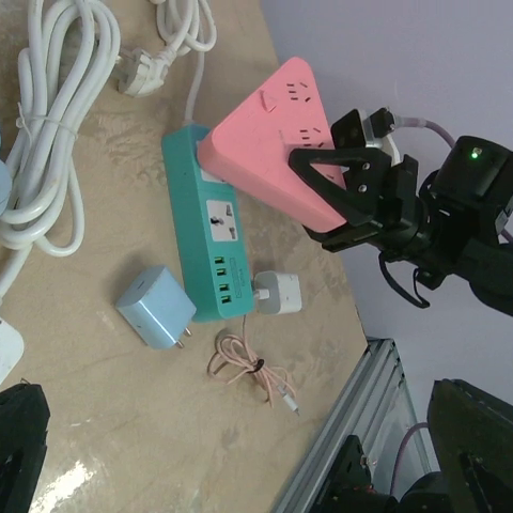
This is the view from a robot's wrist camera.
Answer false or true: the white adapter seen at (276, 289) is to the left of the pale-blue rectangular plastic plug seen at (155, 304).
=> false
Were the pale-blue rectangular plastic plug seen at (155, 304) and the white adapter seen at (276, 289) swapped, would the camera then see the pale-blue rectangular plastic plug seen at (155, 304) to the left or right of the white adapter seen at (276, 289)?
=> right
